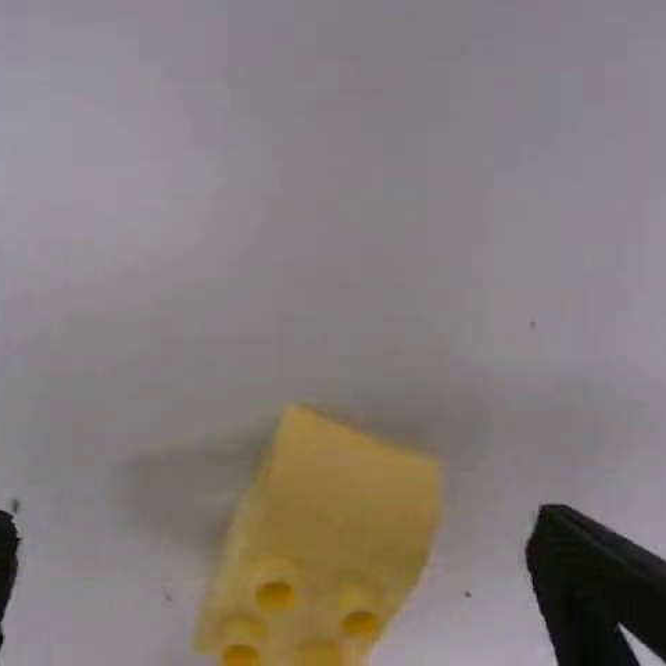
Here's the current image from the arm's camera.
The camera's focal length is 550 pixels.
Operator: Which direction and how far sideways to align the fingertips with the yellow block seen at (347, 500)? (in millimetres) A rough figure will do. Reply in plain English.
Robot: Probably 12 millimeters to the right.
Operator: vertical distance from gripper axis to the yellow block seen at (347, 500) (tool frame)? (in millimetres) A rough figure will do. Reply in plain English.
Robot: 8 millimeters up in the wrist view.
